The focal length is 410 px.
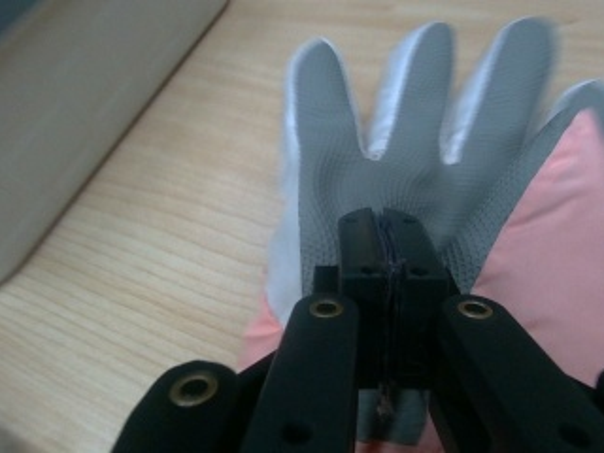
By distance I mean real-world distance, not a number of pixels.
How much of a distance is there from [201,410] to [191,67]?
239mm

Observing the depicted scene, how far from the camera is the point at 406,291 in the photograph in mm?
76

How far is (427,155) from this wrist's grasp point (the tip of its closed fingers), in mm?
78

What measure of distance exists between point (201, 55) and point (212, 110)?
0.169 ft

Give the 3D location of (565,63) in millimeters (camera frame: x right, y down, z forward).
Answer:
(126, -79, 186)

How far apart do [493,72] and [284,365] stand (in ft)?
0.560

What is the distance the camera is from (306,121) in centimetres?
17.8

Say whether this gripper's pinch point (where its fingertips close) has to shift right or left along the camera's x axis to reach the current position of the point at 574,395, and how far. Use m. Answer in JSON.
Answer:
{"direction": "right", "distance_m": 0.016}

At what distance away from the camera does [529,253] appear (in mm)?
136

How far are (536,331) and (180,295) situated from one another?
0.135 m

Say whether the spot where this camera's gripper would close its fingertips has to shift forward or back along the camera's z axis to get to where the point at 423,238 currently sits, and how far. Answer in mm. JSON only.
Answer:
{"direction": "back", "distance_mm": 19}

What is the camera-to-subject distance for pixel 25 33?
17.3 cm

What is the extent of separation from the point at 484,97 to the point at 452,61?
1.24 inches

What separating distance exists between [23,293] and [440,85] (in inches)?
8.44

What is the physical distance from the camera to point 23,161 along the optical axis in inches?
7.48

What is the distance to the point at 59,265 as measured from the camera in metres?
0.201

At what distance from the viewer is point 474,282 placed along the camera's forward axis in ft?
0.437

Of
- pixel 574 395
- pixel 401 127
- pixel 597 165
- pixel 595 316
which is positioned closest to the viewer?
pixel 574 395

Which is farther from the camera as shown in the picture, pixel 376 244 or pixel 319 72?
pixel 319 72

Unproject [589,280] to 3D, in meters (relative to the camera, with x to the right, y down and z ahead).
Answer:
(0.092, 0.017, 0.123)

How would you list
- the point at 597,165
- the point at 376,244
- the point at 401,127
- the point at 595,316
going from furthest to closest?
the point at 401,127, the point at 597,165, the point at 595,316, the point at 376,244

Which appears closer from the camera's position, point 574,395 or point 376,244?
point 574,395

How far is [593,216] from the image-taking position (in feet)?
0.446

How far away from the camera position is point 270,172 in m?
0.198

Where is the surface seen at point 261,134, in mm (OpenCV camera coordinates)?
(-20, -47, 211)

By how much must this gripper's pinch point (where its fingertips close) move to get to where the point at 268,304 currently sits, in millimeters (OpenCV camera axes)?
(-31, 24, 52)

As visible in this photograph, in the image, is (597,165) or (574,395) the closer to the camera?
(574,395)
